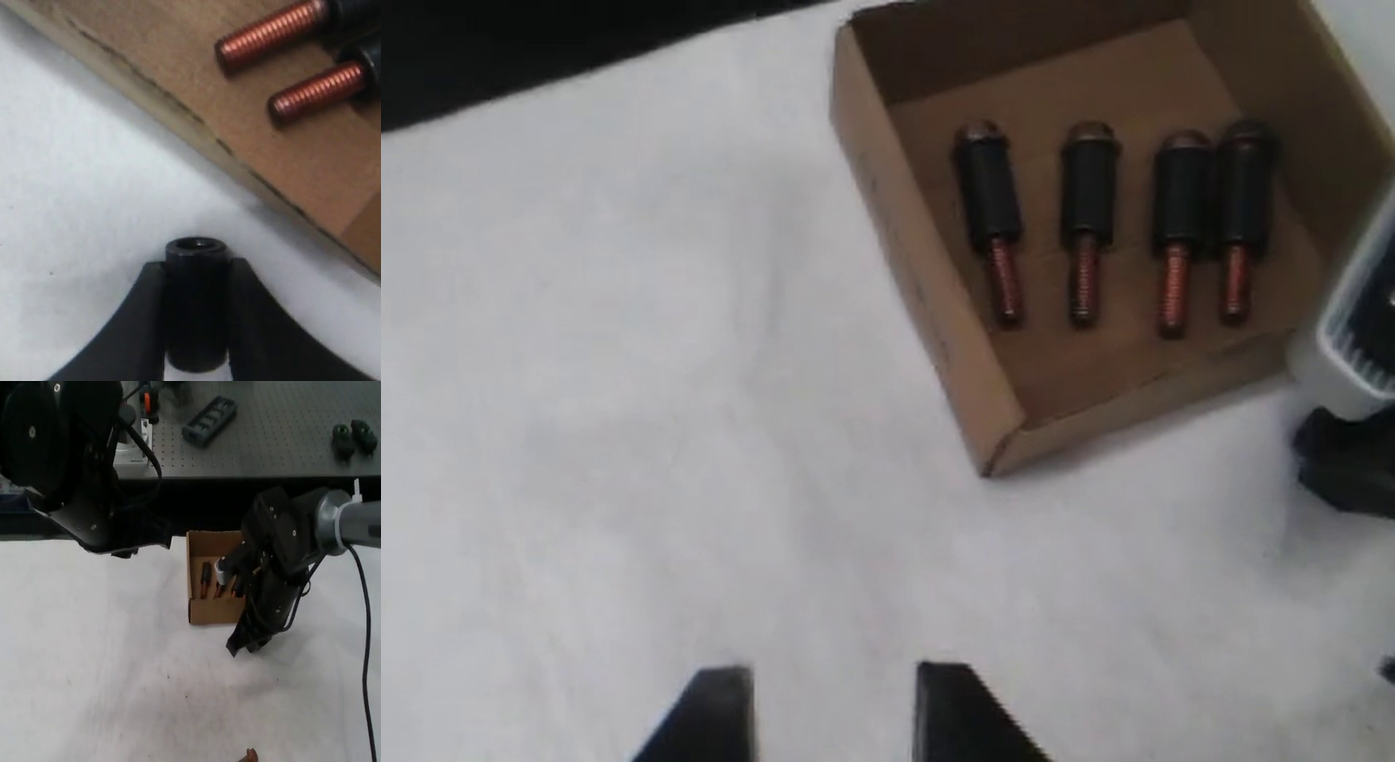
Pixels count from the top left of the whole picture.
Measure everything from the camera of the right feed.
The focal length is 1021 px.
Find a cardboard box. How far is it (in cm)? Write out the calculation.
Location: (916, 273)
Opposite edges: (889, 260), (1360, 85)
Apparent size = sqrt((1360 - 889)**2 + (260 - 85)**2) = 502 px
Physical size ~ 16.3 cm
Distance from the camera = focal length * physical size / apparent size = 1021 * 16.3 / 502 = 33.2 cm
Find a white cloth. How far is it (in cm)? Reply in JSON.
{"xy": [473, 459], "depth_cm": 30.8}
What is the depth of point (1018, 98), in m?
0.372
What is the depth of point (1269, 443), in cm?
34.8
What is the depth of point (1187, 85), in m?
0.382
